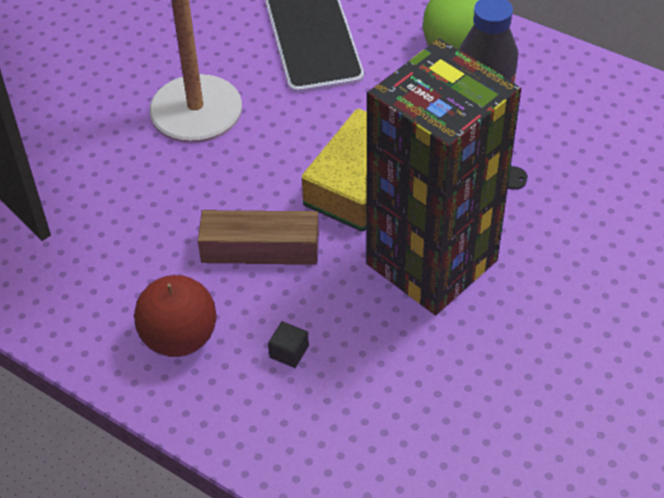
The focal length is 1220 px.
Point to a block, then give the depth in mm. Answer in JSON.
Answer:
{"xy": [258, 236], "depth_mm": 974}

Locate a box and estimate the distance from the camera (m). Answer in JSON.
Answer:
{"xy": [438, 173], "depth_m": 0.836}

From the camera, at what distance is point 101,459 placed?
66.92 inches

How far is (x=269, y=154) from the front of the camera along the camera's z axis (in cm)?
107.0

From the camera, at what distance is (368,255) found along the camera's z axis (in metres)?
0.98

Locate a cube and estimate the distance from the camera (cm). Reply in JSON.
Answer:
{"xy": [288, 344], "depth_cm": 91.8}

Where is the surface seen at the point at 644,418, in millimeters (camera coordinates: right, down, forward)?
(226, 123, 901)

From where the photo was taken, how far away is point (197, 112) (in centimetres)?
109.3

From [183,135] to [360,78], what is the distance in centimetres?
17.3

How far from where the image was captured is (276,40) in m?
1.15

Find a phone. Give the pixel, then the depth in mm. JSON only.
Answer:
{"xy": [313, 37], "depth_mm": 1152}

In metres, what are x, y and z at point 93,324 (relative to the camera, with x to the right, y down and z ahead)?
(-0.188, 0.060, 0.960)

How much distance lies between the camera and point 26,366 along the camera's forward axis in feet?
3.08

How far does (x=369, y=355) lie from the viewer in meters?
0.94

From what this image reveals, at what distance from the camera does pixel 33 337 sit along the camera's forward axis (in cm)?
95.4
